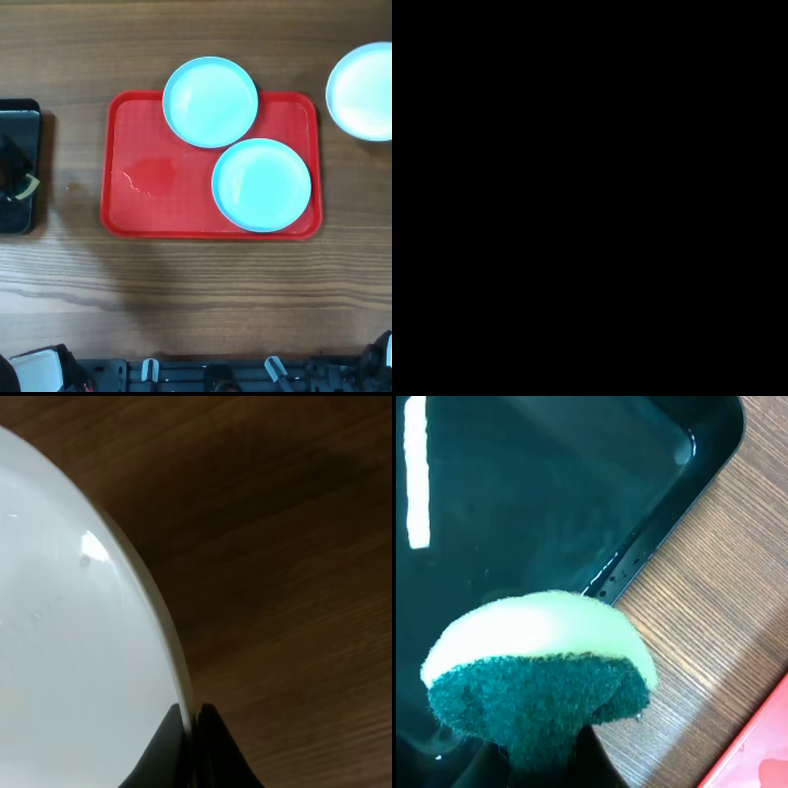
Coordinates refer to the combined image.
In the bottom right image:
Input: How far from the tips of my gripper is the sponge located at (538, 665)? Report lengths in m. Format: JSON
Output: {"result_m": 0.040}
